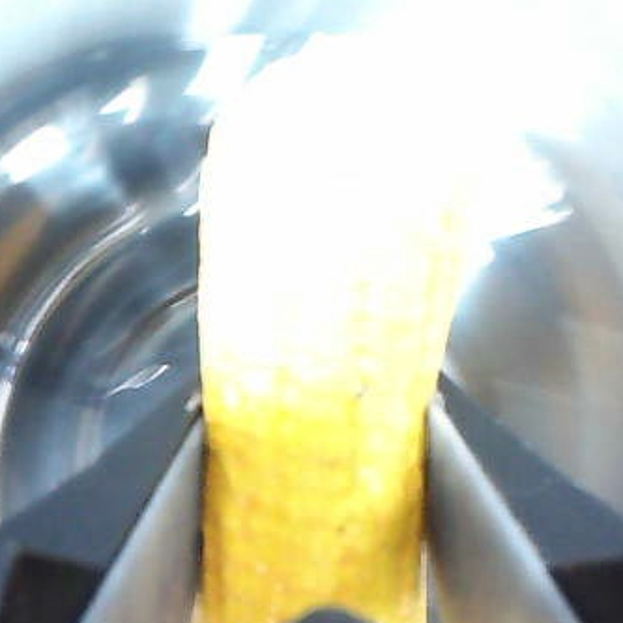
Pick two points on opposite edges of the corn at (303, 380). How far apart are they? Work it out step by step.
True size ≈ 3.1 cm
Edge pixels: (202, 378), (432, 384)
Size in pixels = √((432 − 202)² + (384 − 378)²) = 230 px
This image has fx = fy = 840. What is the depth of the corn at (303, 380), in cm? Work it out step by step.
Distance = focal length × true size / size in pixels = 840 × 3.1 / 230 = 11.3 cm
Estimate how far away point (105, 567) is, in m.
0.084
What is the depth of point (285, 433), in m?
0.108
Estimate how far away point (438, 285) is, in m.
0.110
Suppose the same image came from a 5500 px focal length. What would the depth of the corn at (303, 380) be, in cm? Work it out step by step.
Distance = focal length × true size / size in pixels = 5500 × 3.1 / 230 = 74.1 cm
